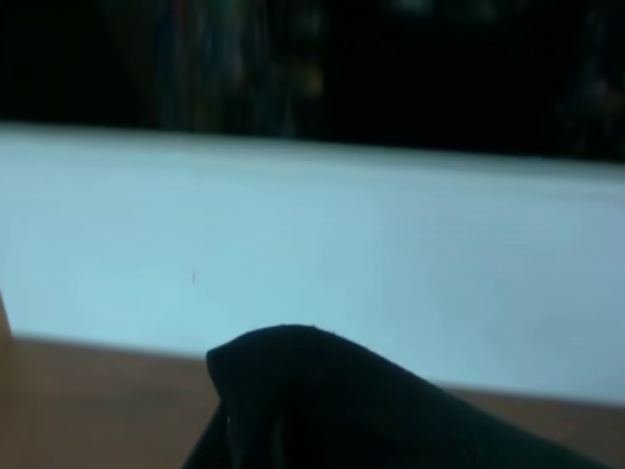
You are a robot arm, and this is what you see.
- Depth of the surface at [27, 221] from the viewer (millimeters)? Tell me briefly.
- The distance between the lens and the surface at [27, 221] is 764 millimeters.
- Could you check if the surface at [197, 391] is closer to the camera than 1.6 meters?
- Yes
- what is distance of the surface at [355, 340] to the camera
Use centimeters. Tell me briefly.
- Relative to the camera, the surface at [355, 340] sits at a depth of 83.8 centimeters.
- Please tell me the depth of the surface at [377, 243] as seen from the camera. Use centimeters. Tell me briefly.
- The surface at [377, 243] lies at roughly 75.2 centimeters from the camera.
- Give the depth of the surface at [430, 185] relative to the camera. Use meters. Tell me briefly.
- From the viewpoint of this photo, the surface at [430, 185] is 0.707 meters away.
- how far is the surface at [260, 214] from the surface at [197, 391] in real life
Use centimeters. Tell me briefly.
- Measured in 3D, the distance from the surface at [197, 391] to the surface at [260, 214] is 31.1 centimeters.
